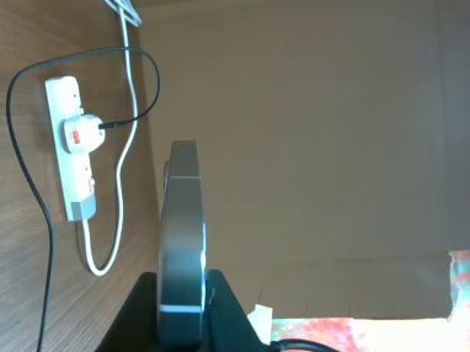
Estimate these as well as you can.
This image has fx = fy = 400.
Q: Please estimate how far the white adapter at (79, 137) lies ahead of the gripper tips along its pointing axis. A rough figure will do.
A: About 405 mm along the axis.
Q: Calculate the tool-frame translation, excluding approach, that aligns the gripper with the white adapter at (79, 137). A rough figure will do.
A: Move the gripper 132 mm left and 141 mm down.
